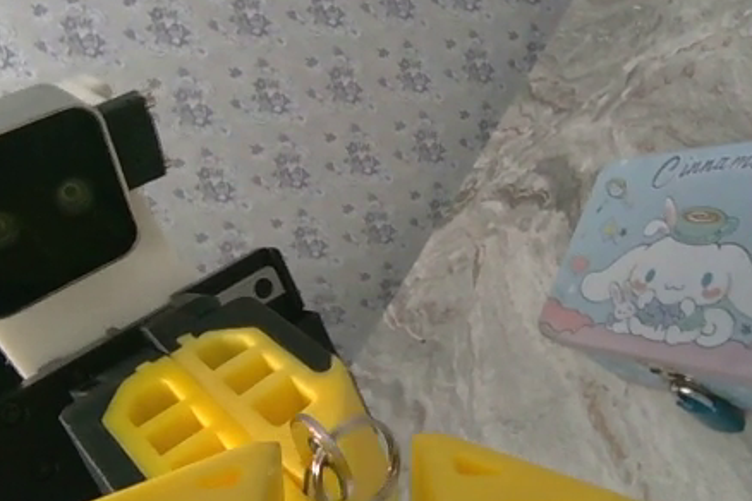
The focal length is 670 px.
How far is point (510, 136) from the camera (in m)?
0.72
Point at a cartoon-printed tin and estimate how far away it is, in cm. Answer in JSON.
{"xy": [715, 266], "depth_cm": 33.5}
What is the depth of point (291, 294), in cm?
20.8
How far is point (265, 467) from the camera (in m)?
0.08
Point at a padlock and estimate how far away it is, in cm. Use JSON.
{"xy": [697, 404], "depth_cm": 35.3}
